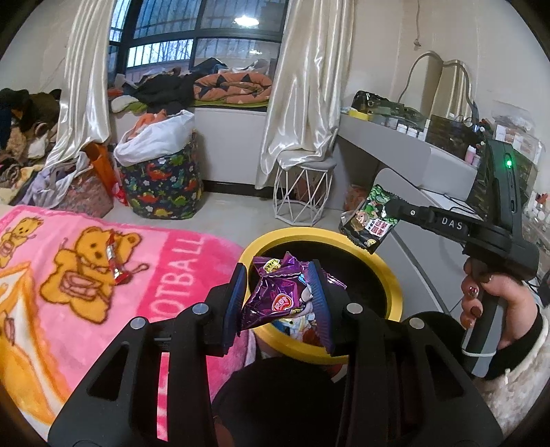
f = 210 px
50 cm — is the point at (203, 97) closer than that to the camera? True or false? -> false
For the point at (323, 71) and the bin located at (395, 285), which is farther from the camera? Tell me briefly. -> The point at (323, 71) is the more distant one.
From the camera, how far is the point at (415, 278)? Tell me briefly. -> Around 50.9 cm.
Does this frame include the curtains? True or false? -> true
